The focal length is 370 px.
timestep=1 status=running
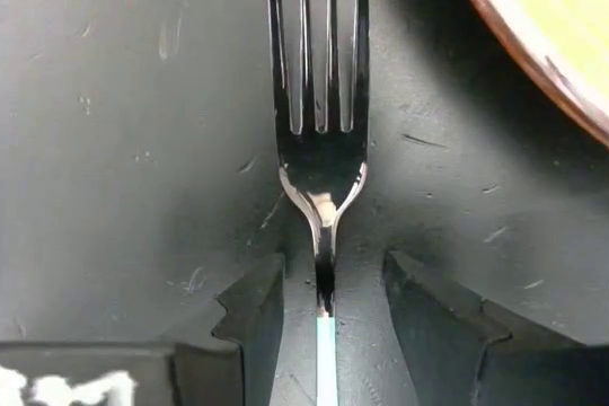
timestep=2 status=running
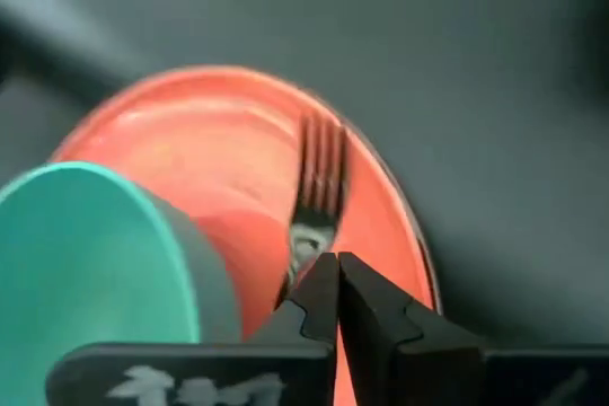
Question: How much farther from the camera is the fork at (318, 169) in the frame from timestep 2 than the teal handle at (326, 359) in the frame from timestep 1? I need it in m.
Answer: 0.059 m

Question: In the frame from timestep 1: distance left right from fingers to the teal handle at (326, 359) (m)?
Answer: Left: 0.002 m

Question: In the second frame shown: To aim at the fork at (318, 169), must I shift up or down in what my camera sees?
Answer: Up

